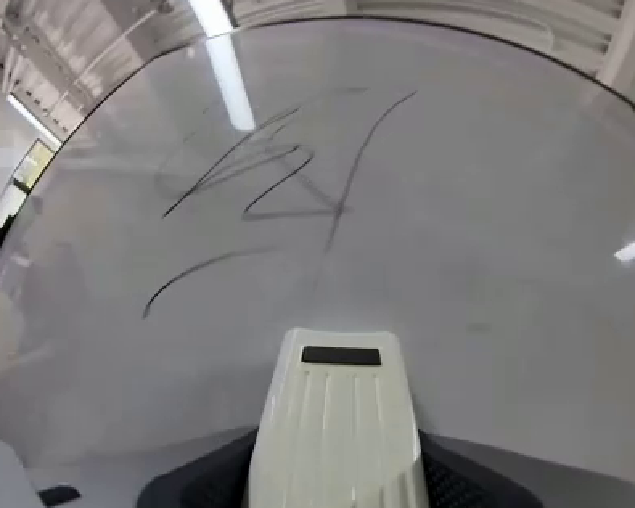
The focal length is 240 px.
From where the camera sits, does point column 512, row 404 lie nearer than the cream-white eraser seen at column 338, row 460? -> No
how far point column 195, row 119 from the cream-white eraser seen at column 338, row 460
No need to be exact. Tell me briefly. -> About 13 in.
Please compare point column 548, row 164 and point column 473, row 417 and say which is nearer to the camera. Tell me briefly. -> Should be point column 473, row 417.
